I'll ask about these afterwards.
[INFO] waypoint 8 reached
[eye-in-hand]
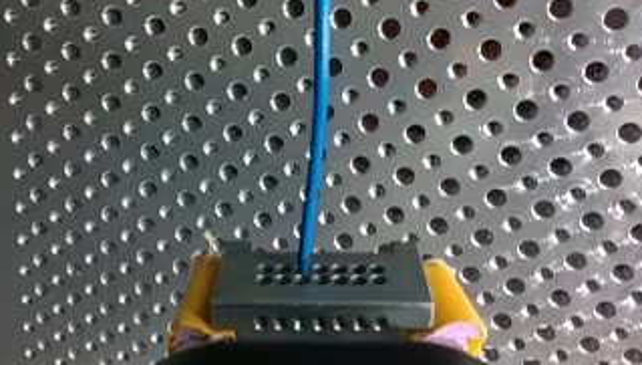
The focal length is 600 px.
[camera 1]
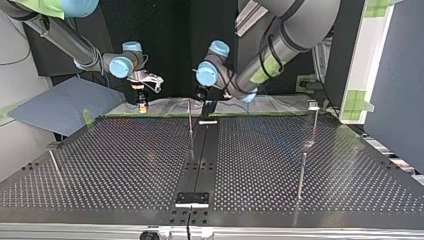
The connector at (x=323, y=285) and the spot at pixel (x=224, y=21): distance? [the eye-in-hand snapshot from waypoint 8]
17.4 cm
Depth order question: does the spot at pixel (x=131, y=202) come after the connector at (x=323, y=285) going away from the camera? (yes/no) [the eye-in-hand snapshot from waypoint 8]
Yes
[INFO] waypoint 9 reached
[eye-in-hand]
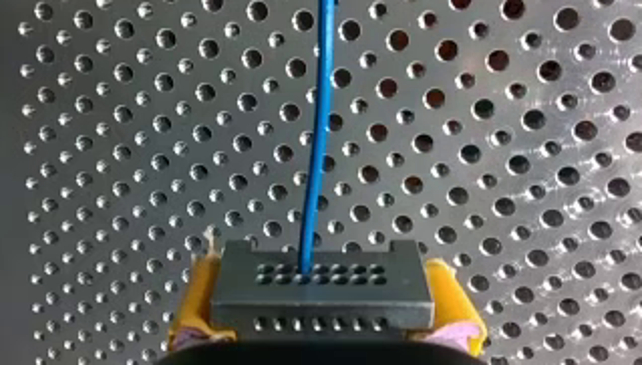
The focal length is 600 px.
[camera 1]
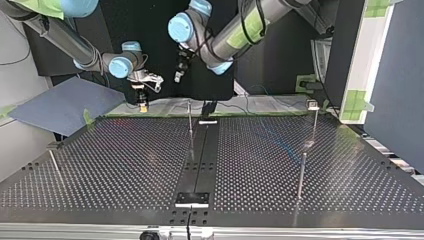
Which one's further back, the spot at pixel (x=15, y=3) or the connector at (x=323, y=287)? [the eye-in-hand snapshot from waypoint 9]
The spot at pixel (x=15, y=3)
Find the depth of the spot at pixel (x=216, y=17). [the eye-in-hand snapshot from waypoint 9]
26.0 cm
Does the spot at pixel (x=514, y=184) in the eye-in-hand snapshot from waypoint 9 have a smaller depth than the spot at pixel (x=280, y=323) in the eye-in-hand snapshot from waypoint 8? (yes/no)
No
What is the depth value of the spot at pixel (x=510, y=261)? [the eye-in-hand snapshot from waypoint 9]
27.4 cm
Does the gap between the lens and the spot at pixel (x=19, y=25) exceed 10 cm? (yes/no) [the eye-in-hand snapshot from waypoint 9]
Yes
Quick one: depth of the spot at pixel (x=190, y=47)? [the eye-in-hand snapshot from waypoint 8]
26.6 cm
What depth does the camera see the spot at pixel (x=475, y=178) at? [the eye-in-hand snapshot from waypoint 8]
26.2 cm
